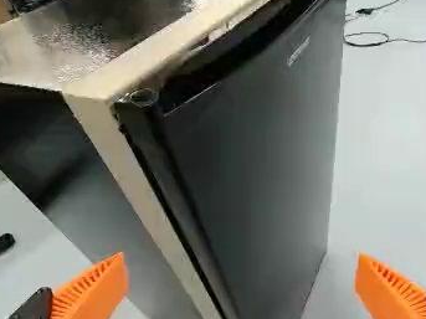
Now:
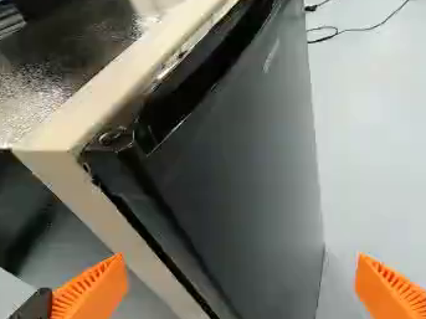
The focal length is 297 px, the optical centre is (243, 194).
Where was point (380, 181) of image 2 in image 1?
[397, 196]
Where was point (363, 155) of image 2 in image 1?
[385, 168]
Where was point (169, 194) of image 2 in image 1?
[179, 152]
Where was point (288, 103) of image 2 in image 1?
[311, 99]
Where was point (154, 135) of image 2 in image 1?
[175, 100]
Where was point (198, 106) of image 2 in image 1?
[218, 83]
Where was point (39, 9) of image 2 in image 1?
out of view
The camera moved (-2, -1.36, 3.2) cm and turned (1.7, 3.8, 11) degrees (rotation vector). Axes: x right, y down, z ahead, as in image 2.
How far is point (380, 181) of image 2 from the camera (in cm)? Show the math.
Same point in image 1: (397, 196)
Lens distortion: small
Corrected for the turn = (397, 196) rotated by (-1.7, -3.8, -11) degrees = (371, 178)
Disparity in x = 371 - 380 = -9 px, too small to triangulate
Depth: about 109.1 cm
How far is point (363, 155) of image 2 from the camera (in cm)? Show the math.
Same point in image 1: (385, 168)
Lens distortion: small
Corrected for the turn = (385, 168) rotated by (-1.7, -3.8, -11) degrees = (355, 153)
Disparity in x = 355 - 363 = -8 px, too small to triangulate
Depth: about 119.6 cm
